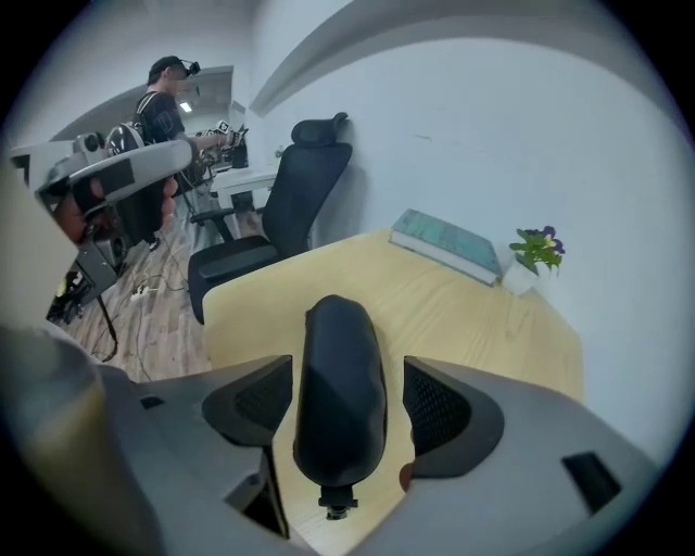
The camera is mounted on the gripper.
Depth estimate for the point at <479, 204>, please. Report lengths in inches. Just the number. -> 14.3
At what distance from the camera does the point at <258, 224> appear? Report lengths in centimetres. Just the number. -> 209.3
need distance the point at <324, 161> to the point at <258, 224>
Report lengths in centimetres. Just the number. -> 188.7
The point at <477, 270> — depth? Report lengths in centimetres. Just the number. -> 28.3
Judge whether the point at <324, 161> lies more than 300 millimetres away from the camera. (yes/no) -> yes
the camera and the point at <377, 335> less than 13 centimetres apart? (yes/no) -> no
